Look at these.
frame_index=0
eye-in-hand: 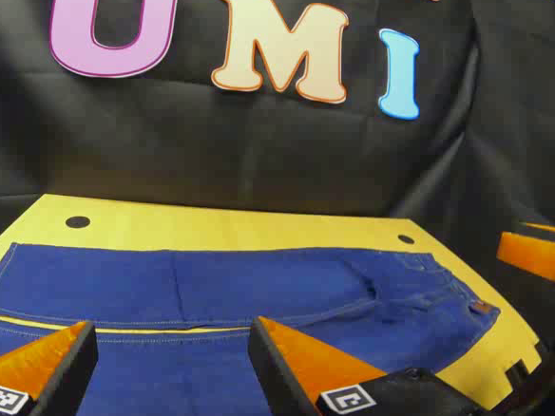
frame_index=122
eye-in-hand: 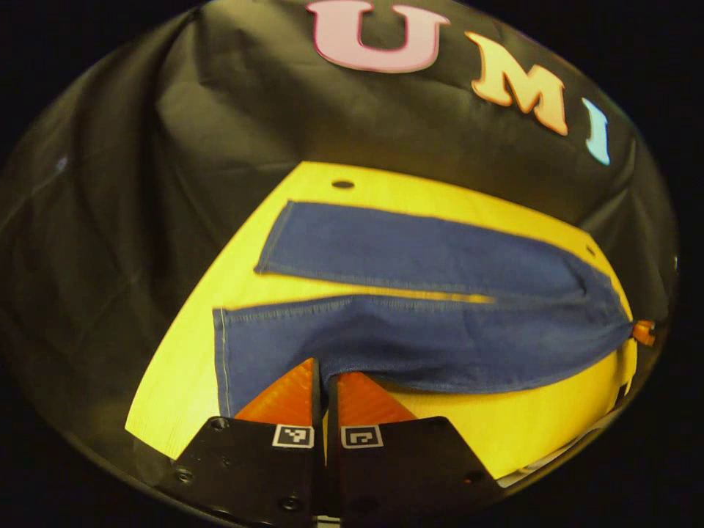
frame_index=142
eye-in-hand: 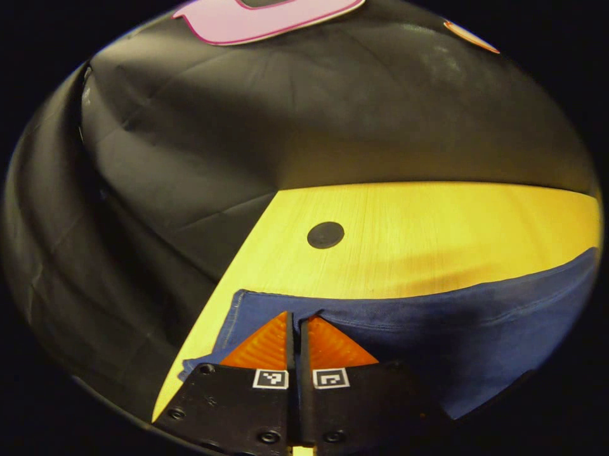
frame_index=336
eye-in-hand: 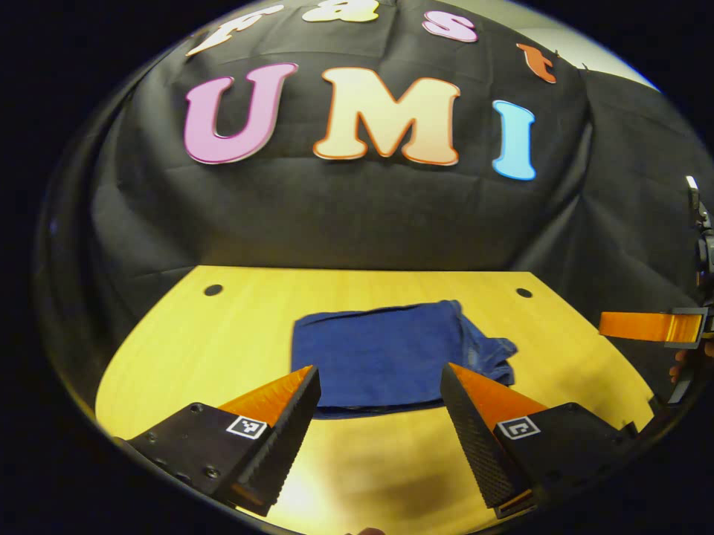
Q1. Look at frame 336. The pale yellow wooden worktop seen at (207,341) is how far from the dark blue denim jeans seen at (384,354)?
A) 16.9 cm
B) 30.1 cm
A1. B

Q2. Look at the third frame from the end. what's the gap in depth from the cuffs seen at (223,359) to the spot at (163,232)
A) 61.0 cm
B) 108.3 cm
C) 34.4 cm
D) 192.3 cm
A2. C

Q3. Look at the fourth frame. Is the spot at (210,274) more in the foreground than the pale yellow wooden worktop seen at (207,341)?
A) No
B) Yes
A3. A

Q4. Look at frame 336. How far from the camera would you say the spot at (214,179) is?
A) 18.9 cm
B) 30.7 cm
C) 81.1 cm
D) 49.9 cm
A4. D

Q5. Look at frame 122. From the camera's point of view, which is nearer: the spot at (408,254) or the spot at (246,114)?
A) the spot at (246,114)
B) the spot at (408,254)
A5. B

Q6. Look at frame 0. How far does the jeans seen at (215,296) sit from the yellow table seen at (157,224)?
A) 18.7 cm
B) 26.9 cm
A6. B

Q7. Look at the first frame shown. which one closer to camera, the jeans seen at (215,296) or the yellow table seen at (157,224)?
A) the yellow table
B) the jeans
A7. B

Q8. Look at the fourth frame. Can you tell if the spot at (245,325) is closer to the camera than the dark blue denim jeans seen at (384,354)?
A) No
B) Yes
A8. A

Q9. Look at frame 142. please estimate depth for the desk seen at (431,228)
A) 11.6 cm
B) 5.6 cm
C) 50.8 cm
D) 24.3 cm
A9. D

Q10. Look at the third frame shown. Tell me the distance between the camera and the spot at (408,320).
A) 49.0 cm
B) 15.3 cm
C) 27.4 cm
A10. B

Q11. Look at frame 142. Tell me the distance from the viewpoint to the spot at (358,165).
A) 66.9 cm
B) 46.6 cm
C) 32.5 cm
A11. C

